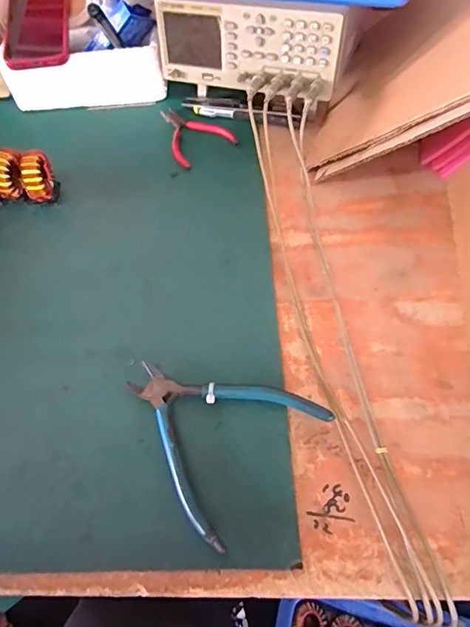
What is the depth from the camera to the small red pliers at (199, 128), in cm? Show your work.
Opposite edges: (171, 140), (238, 140)
Real size parallel to the image plane ≈ 8.6 cm
Size in pixels = 238 - 171 = 67 px
Focal length ≈ 420 px
Distance = focal length · real size / size in pixels = 420 · 8.6 / 67 = 53.9 cm
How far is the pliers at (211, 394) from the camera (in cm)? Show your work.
Opposite edges: (142, 361), (223, 554)
Real size parallel to the image plane ≈ 16.0 cm
Size in pixels = √((223 - 142)² + (554 - 361)²) = 209 px
Distance = focal length · real size / size in pixels = 420 · 16.0 / 209 = 32.2 cm
